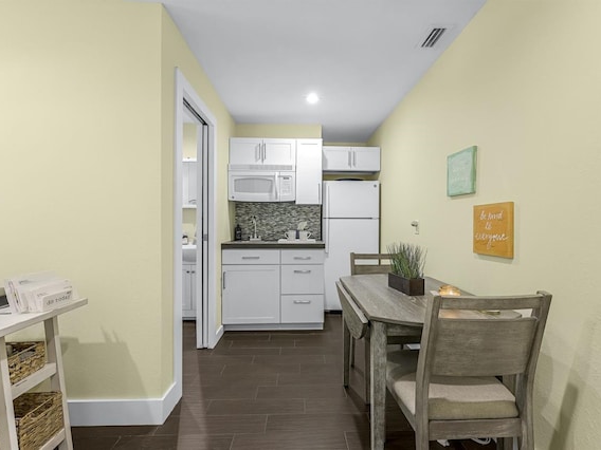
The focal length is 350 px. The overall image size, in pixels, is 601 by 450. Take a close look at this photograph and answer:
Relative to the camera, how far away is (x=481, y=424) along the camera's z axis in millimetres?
1285

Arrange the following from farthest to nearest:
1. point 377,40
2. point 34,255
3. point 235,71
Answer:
1. point 235,71
2. point 377,40
3. point 34,255

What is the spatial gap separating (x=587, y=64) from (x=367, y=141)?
13.0 ft

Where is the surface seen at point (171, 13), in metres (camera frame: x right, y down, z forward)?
(-0.78, -1.29, 2.15)

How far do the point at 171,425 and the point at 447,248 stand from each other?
2.10m

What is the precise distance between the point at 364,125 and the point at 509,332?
3614mm

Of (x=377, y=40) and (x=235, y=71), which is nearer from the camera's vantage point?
(x=377, y=40)

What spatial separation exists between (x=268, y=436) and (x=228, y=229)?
98.6 inches

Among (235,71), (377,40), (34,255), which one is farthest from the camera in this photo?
(235,71)

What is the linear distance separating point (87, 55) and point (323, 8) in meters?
1.38

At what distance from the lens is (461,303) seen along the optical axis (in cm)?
114

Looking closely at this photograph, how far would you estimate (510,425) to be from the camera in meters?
1.29

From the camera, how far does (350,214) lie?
4361 millimetres

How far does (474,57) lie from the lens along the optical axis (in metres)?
2.13

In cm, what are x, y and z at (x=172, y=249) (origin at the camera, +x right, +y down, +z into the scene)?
(-80, 16, 222)

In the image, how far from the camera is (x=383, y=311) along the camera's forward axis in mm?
1622

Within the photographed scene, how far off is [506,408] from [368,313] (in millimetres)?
616

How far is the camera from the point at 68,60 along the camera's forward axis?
2.01m

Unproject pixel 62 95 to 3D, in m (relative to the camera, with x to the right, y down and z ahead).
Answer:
(-1.34, -0.73, 2.01)

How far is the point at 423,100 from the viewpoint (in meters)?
2.97

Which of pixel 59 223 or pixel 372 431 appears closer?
pixel 372 431

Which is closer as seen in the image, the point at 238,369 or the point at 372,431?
the point at 372,431

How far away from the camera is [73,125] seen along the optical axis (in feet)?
6.61
